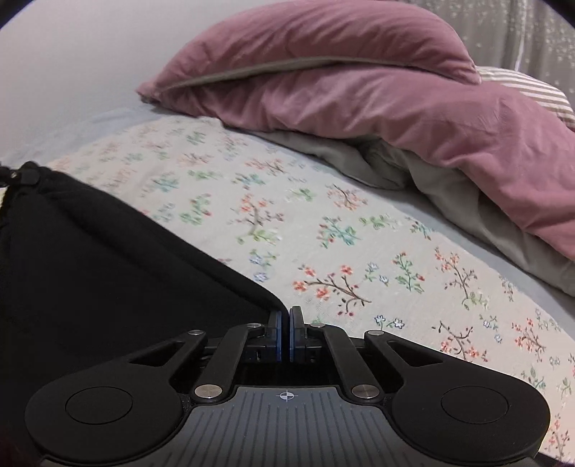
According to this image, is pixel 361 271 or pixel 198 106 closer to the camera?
pixel 361 271

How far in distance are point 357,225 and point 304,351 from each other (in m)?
0.184

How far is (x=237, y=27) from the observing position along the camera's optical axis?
0.339m

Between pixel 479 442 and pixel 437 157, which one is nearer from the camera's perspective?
pixel 479 442

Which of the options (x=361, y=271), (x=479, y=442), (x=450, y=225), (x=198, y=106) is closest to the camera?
(x=479, y=442)

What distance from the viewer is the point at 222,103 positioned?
425 mm

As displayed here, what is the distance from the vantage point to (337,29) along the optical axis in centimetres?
27.0

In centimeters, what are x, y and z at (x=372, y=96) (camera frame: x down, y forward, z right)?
(-17.6, 26.3, 9.3)

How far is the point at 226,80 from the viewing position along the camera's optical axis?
16.48 inches

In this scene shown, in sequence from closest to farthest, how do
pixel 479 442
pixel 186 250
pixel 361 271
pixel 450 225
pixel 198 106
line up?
pixel 479 442
pixel 186 250
pixel 361 271
pixel 450 225
pixel 198 106

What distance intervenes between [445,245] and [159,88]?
632 millimetres

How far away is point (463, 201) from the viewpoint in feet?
0.835

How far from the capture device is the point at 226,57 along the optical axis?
0.376 metres

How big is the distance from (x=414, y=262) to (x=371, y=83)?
0.213m

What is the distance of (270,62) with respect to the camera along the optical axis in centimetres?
35.2

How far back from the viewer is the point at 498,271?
0.207 meters

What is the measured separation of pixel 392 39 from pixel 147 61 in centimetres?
85.6

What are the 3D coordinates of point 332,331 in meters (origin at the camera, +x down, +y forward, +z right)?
(0.030, 0.094, 0.015)

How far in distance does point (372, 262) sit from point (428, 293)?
5.5 cm

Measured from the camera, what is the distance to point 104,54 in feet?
1.828

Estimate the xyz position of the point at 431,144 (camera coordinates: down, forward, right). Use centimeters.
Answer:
(-11.3, 24.5, 15.1)

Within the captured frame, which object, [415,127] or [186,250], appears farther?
[415,127]

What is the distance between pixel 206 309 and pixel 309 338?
0.066 m
